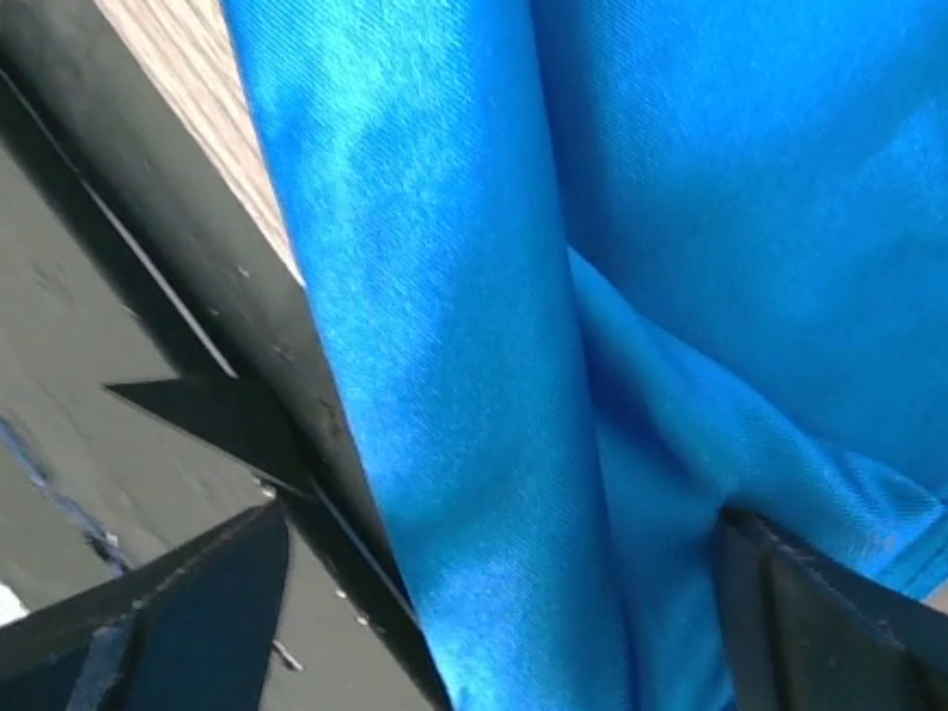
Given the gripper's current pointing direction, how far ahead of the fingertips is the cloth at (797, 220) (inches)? 1.1in
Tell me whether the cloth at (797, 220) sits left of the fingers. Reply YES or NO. NO
